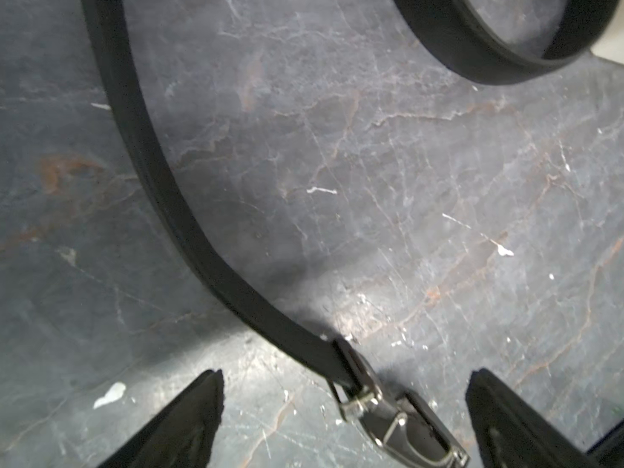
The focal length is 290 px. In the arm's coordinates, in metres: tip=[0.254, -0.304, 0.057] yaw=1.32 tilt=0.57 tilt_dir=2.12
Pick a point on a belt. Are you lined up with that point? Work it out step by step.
Belt: at (398, 420)
Going straight down, the gripper lands at: (301, 317)
Error right in the image ≈ 0.030 m
Error up in the image ≈ -0.032 m
Image right, in the arm's axes = (cos(yaw), sin(yaw)) = (cos(1.32), sin(1.32)) = (0.248, 0.969)
Image up, in the arm's axes = (-sin(yaw), cos(yaw)) = (-0.969, 0.248)
Move = error right · image right + error up · image up = 0.030 · (0.248, 0.969) + (-0.032) · (-0.969, 0.248) = (0.038, 0.021) m
Target = tip + move = (0.254, -0.304) + (0.038, 0.021) = (0.292, -0.283) m
Distance to move = √(0.038² + 0.021²) = 0.043 m
Lined up (within 0.02 m)? 0.043 ≥ 0.02, so no
